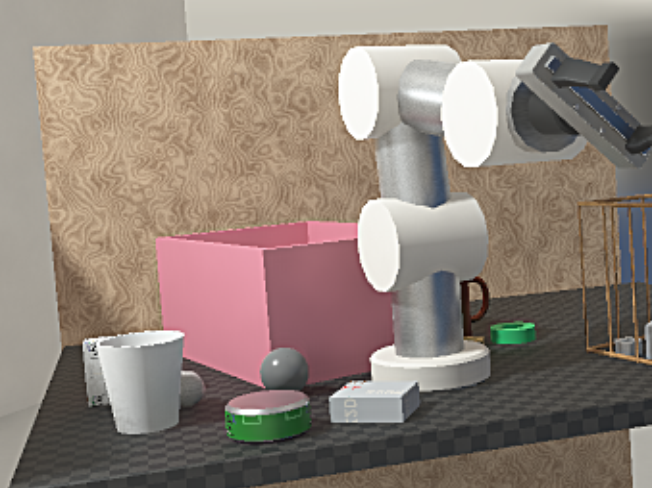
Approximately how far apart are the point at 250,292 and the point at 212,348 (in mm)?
167

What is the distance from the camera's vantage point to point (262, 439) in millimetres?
1002

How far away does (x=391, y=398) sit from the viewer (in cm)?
103.6

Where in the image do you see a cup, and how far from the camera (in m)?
(143, 379), 1.076 m

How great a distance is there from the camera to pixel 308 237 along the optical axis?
1653 millimetres

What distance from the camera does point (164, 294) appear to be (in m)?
1.54

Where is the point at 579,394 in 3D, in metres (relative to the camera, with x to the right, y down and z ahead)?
(0.274, 0.163, 1.081)

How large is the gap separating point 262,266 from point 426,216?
0.21 meters

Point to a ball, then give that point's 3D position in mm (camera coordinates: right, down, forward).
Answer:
(283, 369), at (-47, 143, 1167)

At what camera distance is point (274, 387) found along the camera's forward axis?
117.3cm

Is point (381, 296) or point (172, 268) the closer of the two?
point (381, 296)

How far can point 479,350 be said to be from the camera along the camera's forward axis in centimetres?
118.7

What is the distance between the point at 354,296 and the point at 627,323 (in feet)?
1.46

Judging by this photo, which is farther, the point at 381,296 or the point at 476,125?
the point at 381,296

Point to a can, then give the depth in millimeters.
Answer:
[268,417], 1000 millimeters

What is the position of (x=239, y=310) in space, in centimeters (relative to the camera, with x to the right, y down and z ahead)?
(-10.8, 8.3, 129.3)

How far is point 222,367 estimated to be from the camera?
1366 millimetres

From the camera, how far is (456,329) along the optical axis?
46.51 inches

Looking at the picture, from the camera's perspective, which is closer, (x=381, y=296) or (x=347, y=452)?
(x=347, y=452)

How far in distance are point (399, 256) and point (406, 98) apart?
0.18 m
